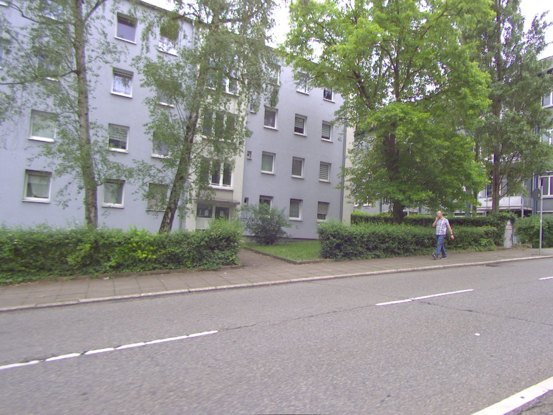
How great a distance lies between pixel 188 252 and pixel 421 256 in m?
8.99

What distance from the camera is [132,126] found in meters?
18.0

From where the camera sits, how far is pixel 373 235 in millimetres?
13188

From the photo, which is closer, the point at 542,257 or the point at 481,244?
the point at 542,257

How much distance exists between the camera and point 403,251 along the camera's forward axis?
45.8 feet

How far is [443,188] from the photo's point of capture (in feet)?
50.0

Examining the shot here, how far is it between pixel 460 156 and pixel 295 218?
10901 millimetres

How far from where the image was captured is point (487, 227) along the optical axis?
55.2 ft

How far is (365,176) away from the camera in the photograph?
64.9 feet

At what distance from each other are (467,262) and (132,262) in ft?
37.6

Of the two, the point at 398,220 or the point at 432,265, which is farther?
the point at 398,220

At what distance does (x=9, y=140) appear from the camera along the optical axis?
1572 cm

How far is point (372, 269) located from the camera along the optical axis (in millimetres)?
10340

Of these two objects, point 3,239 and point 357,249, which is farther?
point 357,249

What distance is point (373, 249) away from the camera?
13.3 meters

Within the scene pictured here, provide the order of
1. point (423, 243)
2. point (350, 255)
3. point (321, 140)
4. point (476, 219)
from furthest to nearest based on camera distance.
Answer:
point (321, 140), point (476, 219), point (423, 243), point (350, 255)

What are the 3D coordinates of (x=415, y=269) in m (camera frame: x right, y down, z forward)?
(4.56, 1.94, 10.92)

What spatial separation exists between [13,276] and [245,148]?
1437 cm

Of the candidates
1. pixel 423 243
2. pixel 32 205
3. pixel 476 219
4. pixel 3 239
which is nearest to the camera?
pixel 3 239

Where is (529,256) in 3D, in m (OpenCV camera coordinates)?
(11.08, 2.04, 14.38)

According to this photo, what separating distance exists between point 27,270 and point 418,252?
44.1ft

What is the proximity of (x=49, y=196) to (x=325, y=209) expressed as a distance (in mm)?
15908

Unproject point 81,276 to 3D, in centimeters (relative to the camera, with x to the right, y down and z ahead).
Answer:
(-482, 166, 869)
